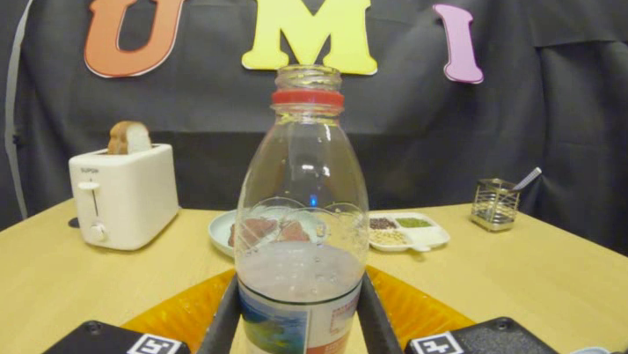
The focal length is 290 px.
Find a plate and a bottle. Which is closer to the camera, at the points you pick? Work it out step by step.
Plate: at (220, 224), depth: about 45.4 cm
Bottle: at (302, 224), depth: about 10.3 cm
Comparison: 10.3 < 45.4
Closer: bottle
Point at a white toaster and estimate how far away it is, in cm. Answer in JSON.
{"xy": [122, 183], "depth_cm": 33.7}
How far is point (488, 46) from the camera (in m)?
0.742
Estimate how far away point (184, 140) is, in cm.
60.9
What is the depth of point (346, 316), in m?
0.108
